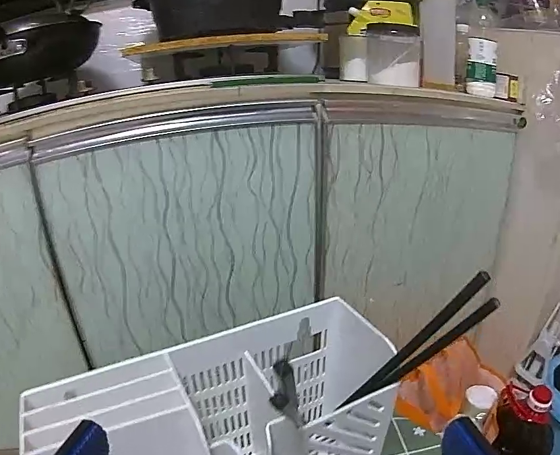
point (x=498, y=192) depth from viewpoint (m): 0.77
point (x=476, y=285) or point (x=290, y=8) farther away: point (x=290, y=8)
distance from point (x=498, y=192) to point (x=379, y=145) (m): 0.31
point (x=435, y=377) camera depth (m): 0.69
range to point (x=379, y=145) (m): 0.66
